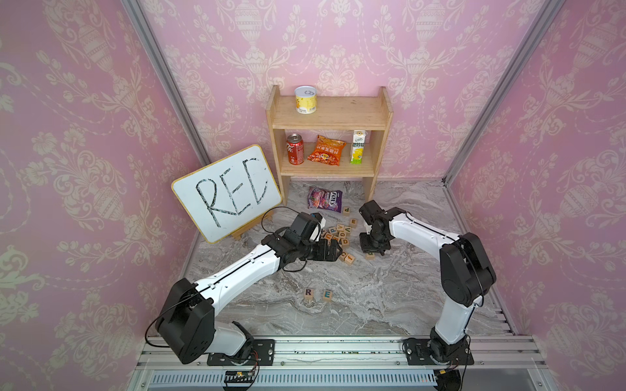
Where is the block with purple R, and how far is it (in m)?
(309, 294), 0.844 m
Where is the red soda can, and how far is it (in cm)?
(295, 143), 91.0 cm
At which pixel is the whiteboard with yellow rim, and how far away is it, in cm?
(224, 195), 91.5 cm
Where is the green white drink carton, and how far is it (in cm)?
(358, 141), 91.0 cm
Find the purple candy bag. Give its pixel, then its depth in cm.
(318, 198), 110.5 cm
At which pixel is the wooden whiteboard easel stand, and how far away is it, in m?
(237, 236), 0.976 m
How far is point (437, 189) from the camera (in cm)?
120.4
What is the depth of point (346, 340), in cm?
79.1
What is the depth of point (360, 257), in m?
0.962
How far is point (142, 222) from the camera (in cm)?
76.6
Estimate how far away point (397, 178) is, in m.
1.262
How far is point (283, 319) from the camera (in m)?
0.822
